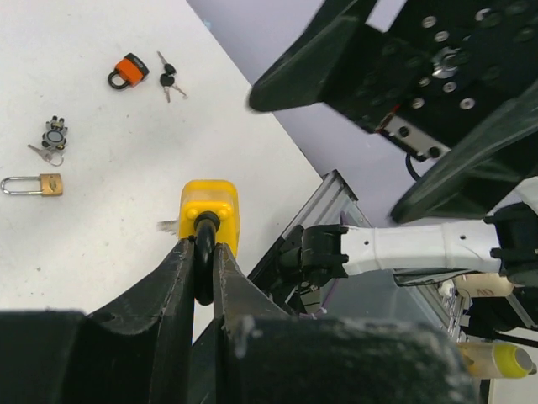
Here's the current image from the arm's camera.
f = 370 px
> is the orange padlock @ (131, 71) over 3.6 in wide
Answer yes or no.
no
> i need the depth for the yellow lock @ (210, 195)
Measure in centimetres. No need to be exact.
16 cm
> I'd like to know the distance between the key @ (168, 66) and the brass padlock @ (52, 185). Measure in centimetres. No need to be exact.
33 cm
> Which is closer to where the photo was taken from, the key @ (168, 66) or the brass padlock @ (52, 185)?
the brass padlock
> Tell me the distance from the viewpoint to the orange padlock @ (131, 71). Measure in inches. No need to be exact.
24 in
